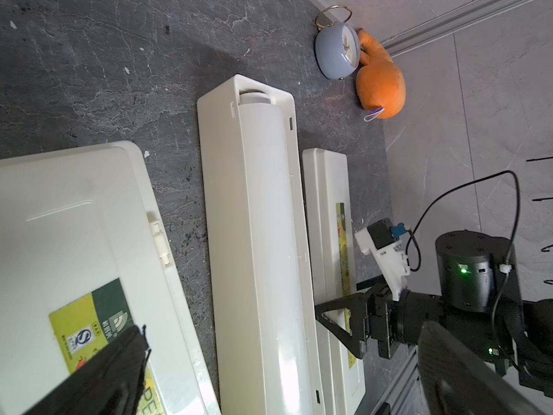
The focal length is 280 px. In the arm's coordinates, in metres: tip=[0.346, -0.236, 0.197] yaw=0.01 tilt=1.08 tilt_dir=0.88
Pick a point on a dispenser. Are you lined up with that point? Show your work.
Dispenser: pixel (33, 239)
Going straight down, the gripper lands at: (153, 316)
Offset right in the image ≈ -0.057 m
Offset up in the image ≈ 0.035 m
Image right, in the arm's axes = (cos(yaw), sin(yaw)) = (cos(0.01), sin(0.01)) = (1.000, 0.010)
Image up, in the arm's axes = (-sin(yaw), cos(yaw)) = (-0.010, 1.000)
Move = offset right × image right + offset up × image up = -0.057 × (1.000, 0.010) + 0.035 × (-0.010, 1.000) = (-0.057, 0.034) m
New position = tip + move = (0.346, -0.236) + (-0.057, 0.034) = (0.289, -0.202) m
Distance to move = √((-0.057)² + 0.034²) = 0.066 m
Lined up (within 0.02 m)? 0.066 ≥ 0.02, so no
